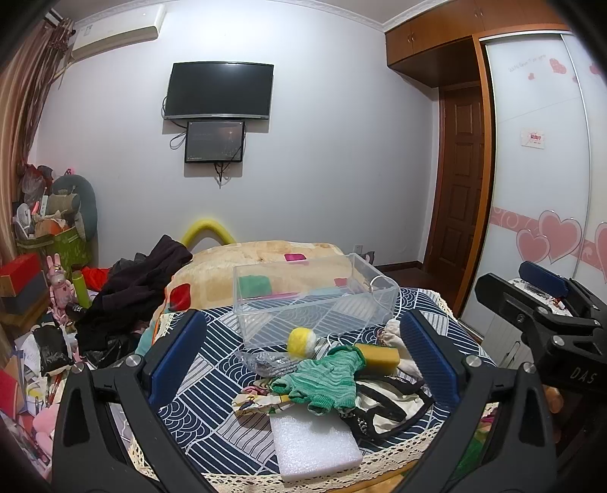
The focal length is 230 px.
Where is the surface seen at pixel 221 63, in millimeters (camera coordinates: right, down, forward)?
(-563, -1238, 1156)

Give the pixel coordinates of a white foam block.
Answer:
(315, 448)

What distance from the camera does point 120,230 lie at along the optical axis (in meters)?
1.306

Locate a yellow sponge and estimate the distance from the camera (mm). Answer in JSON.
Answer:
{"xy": [379, 355], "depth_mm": 275}

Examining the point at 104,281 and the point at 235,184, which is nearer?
the point at 104,281

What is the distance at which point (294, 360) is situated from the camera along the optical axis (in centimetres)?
26.8

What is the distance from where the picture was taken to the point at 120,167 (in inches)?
46.60

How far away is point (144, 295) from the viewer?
2.101ft

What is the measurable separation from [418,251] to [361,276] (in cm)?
222.4

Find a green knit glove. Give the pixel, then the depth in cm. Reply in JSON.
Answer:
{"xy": [326, 383], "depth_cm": 20.3}

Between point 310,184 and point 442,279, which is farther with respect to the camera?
point 442,279

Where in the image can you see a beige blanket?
(266, 258)

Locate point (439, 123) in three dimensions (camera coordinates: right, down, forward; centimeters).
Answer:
(140.2, -126.5, 188.4)

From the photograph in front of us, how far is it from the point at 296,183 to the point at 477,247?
1314mm

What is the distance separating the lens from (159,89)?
111.5 cm

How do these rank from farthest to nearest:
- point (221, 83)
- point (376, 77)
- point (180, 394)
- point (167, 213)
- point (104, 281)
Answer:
point (376, 77) > point (167, 213) > point (221, 83) > point (104, 281) > point (180, 394)

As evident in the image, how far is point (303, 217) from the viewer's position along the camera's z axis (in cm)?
178.7

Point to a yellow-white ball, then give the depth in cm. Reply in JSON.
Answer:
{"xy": [302, 341], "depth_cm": 29.0}

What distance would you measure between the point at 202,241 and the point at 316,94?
1.387m

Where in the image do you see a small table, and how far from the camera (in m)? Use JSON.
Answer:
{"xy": [213, 364], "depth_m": 0.288}

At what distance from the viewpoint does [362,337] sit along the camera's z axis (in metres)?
0.344

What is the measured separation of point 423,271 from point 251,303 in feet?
7.673

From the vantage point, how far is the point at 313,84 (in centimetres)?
148.0
